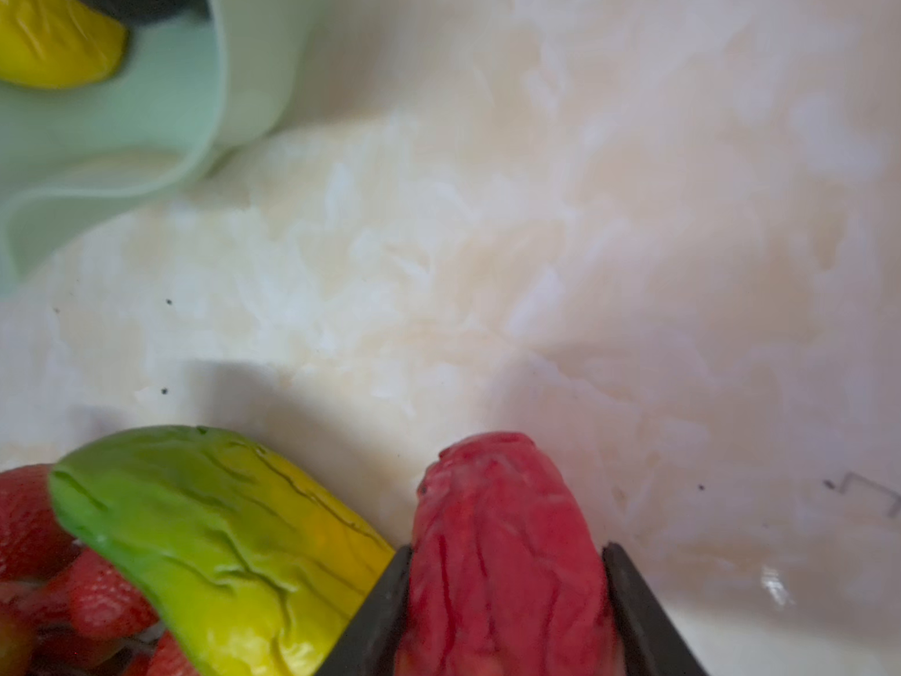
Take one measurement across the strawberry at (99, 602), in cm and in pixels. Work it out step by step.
True span ≈ 2.9 cm
Edges: (69, 574), (133, 634)
Span in pixels = √((133 - 69)² + (634 - 574)²) = 88 px
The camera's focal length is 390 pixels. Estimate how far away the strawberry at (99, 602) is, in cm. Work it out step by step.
Depth = focal length · true span / span in pixels = 390 · 2.9 / 88 = 12.9 cm
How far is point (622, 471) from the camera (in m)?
0.117
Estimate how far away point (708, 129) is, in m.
0.110
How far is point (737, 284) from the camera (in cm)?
10.8
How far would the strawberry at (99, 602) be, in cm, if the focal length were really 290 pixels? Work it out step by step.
Depth = focal length · true span / span in pixels = 290 · 2.9 / 88 = 9.6 cm
